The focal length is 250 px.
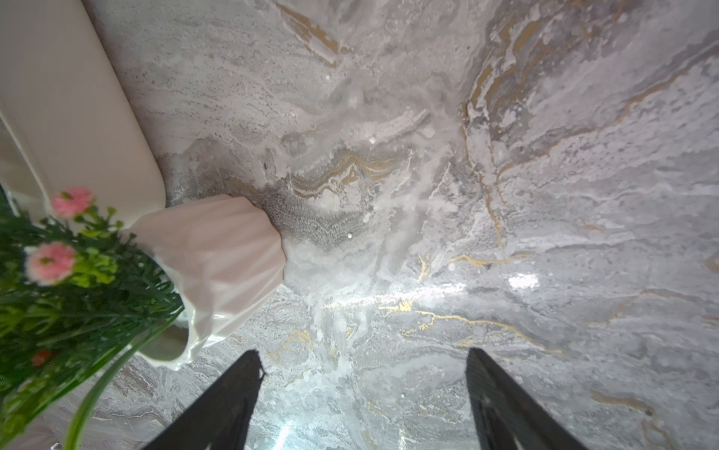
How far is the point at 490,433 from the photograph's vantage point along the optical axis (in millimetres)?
84

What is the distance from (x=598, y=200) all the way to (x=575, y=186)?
13 millimetres

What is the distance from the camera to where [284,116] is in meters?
0.17

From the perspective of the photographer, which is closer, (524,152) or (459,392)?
(524,152)

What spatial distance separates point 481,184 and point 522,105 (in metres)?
0.04

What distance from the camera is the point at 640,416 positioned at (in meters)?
0.15

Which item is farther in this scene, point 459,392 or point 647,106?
point 459,392

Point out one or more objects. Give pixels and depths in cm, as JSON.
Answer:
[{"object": "loose pot", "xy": [218, 265], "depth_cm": 14.7}, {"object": "storage box", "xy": [78, 117], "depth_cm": 17.0}]

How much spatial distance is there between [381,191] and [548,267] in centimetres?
10.6

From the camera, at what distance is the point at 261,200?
0.646ft

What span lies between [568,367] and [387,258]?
0.13 m

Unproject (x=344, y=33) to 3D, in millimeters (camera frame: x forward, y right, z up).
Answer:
(147, -9, 101)

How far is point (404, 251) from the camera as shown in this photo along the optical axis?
171 mm

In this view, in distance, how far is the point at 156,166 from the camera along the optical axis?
0.21 meters

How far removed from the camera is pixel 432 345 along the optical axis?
18.4 cm

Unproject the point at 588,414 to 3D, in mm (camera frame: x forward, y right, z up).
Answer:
(162, 147, -116)

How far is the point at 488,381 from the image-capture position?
85 millimetres

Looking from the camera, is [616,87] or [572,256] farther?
[572,256]
